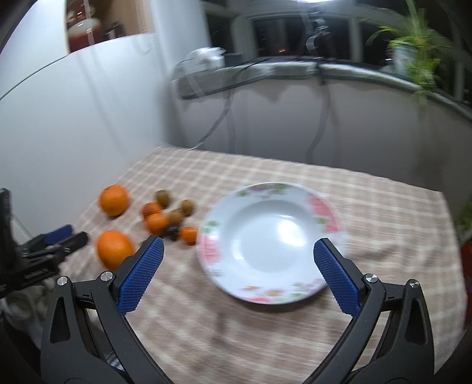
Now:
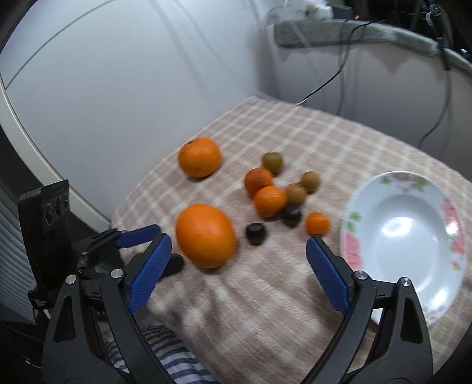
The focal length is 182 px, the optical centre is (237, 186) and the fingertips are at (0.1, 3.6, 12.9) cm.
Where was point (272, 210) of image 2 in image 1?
[156, 230]
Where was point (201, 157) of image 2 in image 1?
[113, 199]
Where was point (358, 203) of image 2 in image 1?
[216, 214]
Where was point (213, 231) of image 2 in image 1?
[116, 245]
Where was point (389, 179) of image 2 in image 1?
[246, 192]
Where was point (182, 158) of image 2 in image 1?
[101, 201]
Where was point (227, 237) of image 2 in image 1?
[128, 251]
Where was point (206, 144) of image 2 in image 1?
[117, 189]
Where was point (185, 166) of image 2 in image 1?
[104, 207]
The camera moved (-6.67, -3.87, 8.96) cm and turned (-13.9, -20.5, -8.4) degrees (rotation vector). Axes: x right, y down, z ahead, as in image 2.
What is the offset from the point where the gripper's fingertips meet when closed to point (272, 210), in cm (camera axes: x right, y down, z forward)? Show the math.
Match in image 1: (156, 230)
Lens distortion: too large to triangulate
Estimated depth: about 20.1 cm
Right of the camera = (x - centre x) * depth / focal length = (272 - 237) * 20.1 / 182 = 3.9 cm
Down from the camera = (y - centre y) * depth / focal length = (210 - 186) * 20.1 / 182 = 2.7 cm
Offset = (right, down, depth) - fingertips = (3.9, 2.7, 20.1) - (0.1, 3.6, 12.9) = (3.8, -0.9, 7.2) cm
Between the fingers? no
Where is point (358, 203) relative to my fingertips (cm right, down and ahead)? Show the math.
Match in image 1: (216, 214)
Lens distortion: too large to triangulate
Estimated depth: about 16.0 cm
Right of the camera: about 12.7 cm
Down from the camera: about 1.8 cm
Offset = (right, down, depth) - fingertips = (12.7, 1.8, 16.0) - (0.1, 3.6, 12.9) = (12.6, -1.8, 3.1) cm
Between the fingers? no
